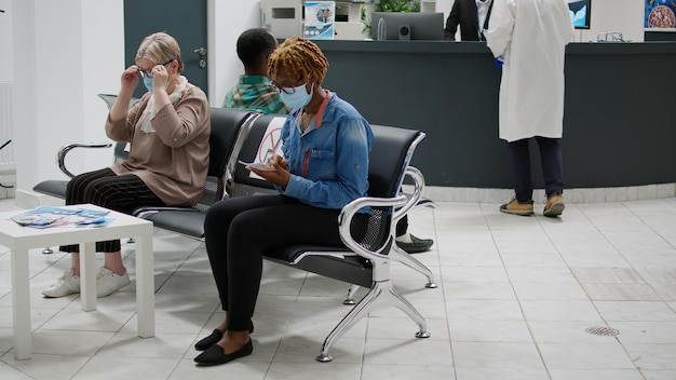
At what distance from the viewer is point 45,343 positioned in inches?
139

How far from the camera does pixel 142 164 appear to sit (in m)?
4.36

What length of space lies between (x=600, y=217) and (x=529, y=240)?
2.93 ft

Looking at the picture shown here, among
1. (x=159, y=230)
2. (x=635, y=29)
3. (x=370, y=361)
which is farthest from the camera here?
(x=635, y=29)

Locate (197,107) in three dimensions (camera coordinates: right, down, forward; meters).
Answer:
(-0.62, -0.37, 4.30)

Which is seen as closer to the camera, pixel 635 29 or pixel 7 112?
pixel 7 112

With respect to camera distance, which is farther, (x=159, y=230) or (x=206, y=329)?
(x=159, y=230)

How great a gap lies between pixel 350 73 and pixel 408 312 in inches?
127

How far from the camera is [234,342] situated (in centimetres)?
335

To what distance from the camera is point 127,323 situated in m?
3.77

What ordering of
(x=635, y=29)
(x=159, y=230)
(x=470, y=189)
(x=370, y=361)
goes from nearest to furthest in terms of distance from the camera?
(x=370, y=361) → (x=159, y=230) → (x=470, y=189) → (x=635, y=29)

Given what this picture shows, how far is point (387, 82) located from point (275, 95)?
1921 millimetres

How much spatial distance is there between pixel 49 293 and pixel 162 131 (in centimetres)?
83

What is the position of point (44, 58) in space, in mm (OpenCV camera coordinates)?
(-1725, -772, 5727)

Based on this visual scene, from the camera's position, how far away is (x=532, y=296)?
4.27 meters

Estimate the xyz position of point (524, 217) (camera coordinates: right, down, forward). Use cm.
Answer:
(117, 17, 611)

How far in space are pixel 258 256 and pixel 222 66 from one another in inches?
150

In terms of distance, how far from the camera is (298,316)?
3.90 metres

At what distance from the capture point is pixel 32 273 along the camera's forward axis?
4.53 metres

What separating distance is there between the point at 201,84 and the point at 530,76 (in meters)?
2.33

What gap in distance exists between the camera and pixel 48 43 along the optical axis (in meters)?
5.72

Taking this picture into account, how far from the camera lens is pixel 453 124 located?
655cm

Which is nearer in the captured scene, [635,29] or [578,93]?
[578,93]
